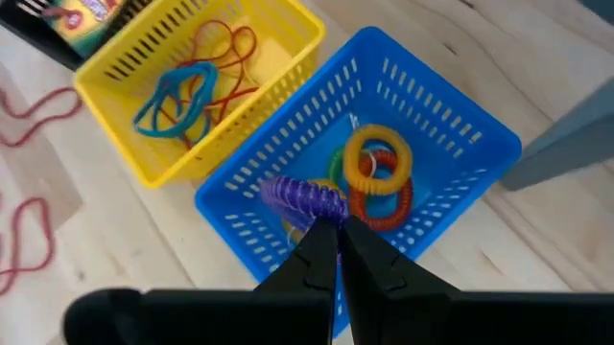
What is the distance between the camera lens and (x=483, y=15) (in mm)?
234

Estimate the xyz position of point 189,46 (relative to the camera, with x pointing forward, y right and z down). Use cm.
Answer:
(25.7, -9.8, -10.5)

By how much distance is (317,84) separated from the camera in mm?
189

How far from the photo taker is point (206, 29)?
25.6 cm

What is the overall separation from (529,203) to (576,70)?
100 mm

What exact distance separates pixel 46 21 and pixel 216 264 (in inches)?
10.19

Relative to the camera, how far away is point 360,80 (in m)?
0.216

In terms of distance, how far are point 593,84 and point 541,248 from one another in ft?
0.388

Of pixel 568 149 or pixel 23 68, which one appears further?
pixel 23 68

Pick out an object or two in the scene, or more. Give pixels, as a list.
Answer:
- purple coiled band (299, 197)

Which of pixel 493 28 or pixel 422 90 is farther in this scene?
pixel 493 28

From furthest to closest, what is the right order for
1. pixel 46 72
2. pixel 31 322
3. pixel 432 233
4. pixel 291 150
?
pixel 46 72
pixel 31 322
pixel 291 150
pixel 432 233

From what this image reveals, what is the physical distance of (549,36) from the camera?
223mm

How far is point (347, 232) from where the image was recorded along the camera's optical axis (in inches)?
3.52

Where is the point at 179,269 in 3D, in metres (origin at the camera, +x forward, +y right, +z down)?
(0.242, -0.100, 0.075)

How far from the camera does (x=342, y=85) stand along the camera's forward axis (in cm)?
20.7

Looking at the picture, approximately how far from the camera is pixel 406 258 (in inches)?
2.86

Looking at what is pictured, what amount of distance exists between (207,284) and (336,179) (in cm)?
12.6
